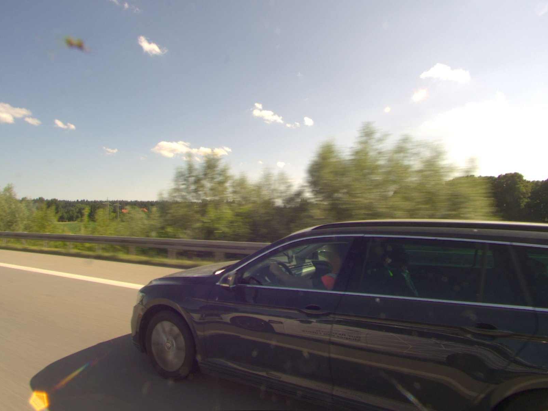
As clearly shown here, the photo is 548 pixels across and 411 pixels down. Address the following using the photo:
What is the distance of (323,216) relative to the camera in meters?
12.9

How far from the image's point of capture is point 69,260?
10.8m

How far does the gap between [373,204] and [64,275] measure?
9.40m

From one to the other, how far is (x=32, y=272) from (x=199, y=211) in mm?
10861

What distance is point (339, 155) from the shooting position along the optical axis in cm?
1509

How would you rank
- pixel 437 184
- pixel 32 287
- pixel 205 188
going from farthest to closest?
pixel 205 188 > pixel 437 184 > pixel 32 287

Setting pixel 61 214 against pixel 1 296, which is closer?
pixel 1 296

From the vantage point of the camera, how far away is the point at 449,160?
1333cm

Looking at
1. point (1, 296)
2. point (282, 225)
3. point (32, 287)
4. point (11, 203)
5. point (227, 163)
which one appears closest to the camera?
point (1, 296)

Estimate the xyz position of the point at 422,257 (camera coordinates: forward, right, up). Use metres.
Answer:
(2.20, 0.95, -0.32)

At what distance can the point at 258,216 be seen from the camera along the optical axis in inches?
568

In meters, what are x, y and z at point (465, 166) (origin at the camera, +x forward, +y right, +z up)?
(12.95, 7.15, 1.38)

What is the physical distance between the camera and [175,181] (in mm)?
16646

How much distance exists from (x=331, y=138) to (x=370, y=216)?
15.9 feet

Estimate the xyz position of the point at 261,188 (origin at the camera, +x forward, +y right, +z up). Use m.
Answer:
(15.75, -0.61, 0.76)

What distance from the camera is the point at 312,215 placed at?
11906 millimetres

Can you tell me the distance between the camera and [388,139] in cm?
1513

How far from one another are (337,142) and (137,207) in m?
15.0

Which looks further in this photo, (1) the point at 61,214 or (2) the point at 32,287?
(1) the point at 61,214

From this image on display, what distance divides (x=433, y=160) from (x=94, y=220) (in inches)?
819

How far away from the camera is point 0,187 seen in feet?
113

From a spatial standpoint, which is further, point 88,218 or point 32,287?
point 88,218

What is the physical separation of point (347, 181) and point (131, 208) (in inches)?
601
